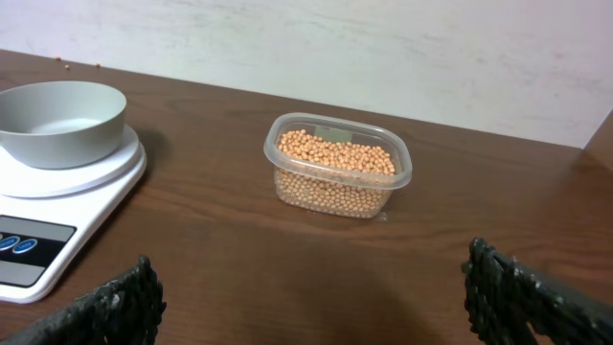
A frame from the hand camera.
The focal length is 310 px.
Input: Where along the depth axis is the white scale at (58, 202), counting from the camera? (Unit: millimeters) Reply in plain English.
Output: Measured from the camera, the white scale is 282 mm away.
Input: How far across, left or right, is the white scale from the jaws? (Unit: millimeters) Reply in plain English.
Output: Relative to the jaws, the side-to-side position of the white scale is 225 mm to the left.
